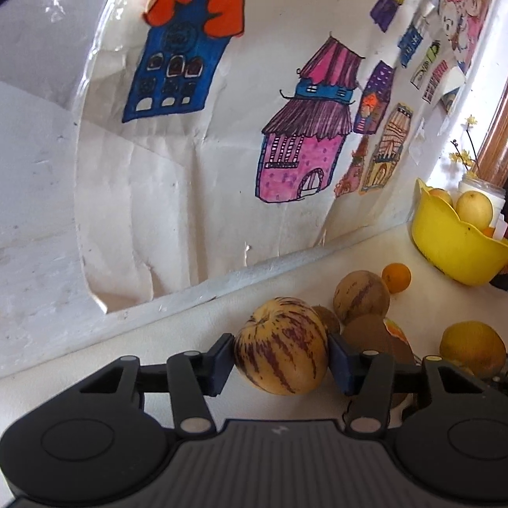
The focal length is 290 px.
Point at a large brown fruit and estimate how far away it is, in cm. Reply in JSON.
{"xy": [281, 346], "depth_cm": 12.9}
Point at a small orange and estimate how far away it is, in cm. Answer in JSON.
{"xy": [396, 276], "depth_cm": 28.8}
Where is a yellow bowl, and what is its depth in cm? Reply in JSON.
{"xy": [454, 245], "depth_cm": 35.6}
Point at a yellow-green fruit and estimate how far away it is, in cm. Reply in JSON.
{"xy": [472, 344], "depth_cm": 19.9}
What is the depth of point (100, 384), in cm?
7.3
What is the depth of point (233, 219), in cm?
15.4
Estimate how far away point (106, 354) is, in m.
0.132
